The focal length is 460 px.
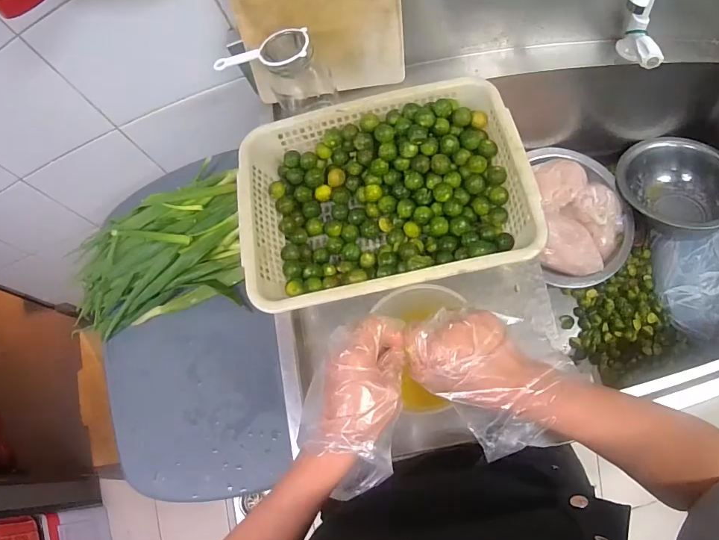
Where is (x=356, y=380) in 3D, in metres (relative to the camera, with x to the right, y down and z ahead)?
(-0.003, 0.091, 0.371)

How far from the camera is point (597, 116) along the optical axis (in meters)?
0.885

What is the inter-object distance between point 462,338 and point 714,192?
0.837 meters

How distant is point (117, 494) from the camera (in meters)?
1.448

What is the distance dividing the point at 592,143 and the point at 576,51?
28.1 centimetres

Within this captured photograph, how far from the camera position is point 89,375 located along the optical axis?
1489mm

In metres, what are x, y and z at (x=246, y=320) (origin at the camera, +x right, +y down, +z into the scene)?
(-0.190, 0.083, 0.753)

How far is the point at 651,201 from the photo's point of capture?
88.3 cm

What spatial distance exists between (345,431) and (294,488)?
6.8 cm

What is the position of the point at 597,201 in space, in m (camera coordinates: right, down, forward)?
(0.478, -0.147, 0.834)

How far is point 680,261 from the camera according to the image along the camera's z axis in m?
0.799

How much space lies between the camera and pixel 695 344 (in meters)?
0.770

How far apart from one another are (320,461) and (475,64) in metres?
0.666

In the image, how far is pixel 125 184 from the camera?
105.7cm

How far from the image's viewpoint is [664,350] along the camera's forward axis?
0.786 m

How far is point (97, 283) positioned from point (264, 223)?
1.503 ft

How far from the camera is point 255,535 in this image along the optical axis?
0.333m
